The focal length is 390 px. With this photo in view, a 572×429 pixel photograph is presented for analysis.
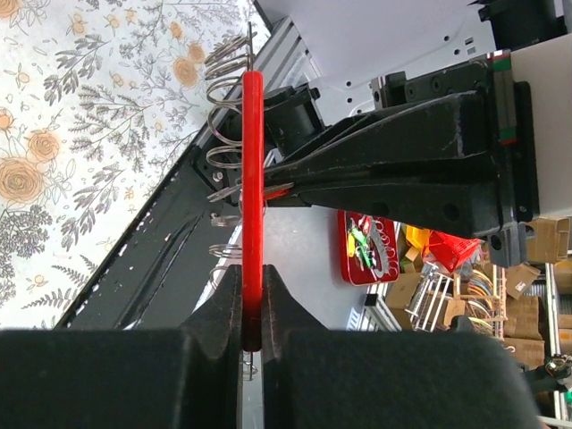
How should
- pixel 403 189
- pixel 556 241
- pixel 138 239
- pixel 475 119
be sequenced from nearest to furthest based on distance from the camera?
pixel 475 119
pixel 403 189
pixel 138 239
pixel 556 241

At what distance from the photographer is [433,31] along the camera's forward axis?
42.7cm

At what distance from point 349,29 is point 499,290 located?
3.405 m

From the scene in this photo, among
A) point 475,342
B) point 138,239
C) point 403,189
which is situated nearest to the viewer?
point 475,342

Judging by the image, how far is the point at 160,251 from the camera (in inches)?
17.21

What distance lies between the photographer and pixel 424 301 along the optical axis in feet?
9.745

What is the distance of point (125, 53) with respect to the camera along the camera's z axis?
0.434 metres

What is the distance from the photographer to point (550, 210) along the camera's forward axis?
5.42 inches

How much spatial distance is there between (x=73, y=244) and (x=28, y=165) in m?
0.083

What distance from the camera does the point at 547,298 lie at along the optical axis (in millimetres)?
3694

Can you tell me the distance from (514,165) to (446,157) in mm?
24

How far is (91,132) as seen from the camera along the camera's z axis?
388mm

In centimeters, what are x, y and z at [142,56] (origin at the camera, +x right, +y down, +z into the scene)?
(-17.4, -19.0, 45.3)

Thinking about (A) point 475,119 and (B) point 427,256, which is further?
(B) point 427,256

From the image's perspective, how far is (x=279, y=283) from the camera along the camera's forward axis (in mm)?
118

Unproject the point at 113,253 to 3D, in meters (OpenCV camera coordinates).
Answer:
(-0.183, 0.041, 0.396)

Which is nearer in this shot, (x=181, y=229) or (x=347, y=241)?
(x=181, y=229)

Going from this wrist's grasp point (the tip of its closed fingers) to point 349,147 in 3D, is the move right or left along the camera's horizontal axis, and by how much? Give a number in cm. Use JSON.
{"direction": "right", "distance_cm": 3.9}

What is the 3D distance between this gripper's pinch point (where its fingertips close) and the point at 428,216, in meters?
0.071

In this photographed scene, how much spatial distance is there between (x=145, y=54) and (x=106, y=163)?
0.152 m

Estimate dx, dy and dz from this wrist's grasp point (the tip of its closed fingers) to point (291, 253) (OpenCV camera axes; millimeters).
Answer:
(21, 44, 493)

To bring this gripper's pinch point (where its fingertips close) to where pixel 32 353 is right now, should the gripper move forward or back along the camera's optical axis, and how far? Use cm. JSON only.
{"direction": "back", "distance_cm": 11.7}

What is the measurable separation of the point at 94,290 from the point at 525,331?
13.157 feet

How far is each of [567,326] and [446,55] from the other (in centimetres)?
401.1

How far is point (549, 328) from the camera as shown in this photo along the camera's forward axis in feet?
11.489

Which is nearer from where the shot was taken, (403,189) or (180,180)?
(403,189)

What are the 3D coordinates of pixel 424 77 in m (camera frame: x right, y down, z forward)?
(0.057, -0.057, 0.162)
